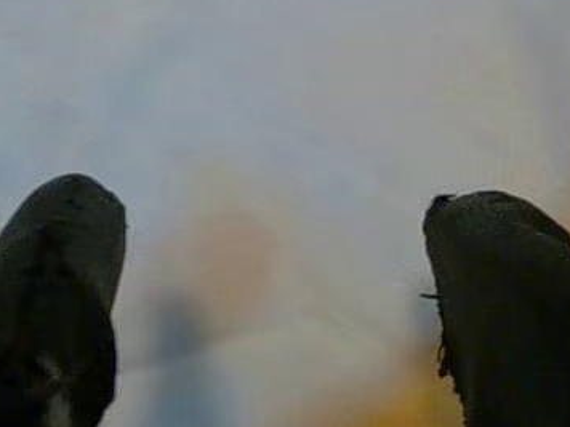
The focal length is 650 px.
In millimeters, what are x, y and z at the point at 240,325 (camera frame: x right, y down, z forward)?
(-10, 24, 144)

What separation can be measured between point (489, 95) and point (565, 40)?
29mm

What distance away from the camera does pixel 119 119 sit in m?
0.150

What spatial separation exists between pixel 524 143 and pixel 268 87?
0.205ft

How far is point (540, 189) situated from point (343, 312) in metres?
0.055

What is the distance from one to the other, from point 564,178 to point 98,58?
11.5 cm

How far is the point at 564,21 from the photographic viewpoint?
0.571 ft

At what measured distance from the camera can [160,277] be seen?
0.473 ft

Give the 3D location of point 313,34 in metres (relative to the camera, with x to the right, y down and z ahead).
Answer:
(0.007, -0.046, 0.164)

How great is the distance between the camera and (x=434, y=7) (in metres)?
0.171

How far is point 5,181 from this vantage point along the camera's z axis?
0.143m

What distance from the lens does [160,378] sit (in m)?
0.142

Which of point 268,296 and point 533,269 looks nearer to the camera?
point 533,269

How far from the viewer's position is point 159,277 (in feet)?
0.473

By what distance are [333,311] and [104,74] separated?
0.254 ft

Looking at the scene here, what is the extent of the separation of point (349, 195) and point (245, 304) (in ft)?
0.112

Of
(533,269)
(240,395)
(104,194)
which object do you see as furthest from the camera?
(240,395)

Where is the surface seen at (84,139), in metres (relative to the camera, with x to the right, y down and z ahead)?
(-0.047, -0.017, 0.148)

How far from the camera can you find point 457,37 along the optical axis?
16.8 centimetres

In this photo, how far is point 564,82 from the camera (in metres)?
0.167

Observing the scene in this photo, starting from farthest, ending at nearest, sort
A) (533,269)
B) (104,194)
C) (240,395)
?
(240,395), (104,194), (533,269)

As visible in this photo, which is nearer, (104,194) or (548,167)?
(104,194)

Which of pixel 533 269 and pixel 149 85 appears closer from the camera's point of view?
pixel 533 269
